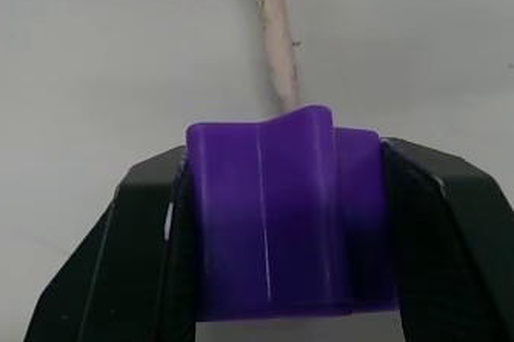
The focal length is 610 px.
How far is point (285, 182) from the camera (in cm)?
8.5
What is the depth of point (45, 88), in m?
0.117
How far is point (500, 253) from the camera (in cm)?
6.5
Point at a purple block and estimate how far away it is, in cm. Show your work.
Position in the image: (285, 219)
Endpoints: (283, 115), (298, 316)
Size in the image = sqrt((298 - 283)^2 + (316 - 115)^2) = 202 px
True size ≈ 2.8 cm
Distance from the camera = focal length * true size / size in the image = 610 * 2.8 / 202 = 8.5 cm
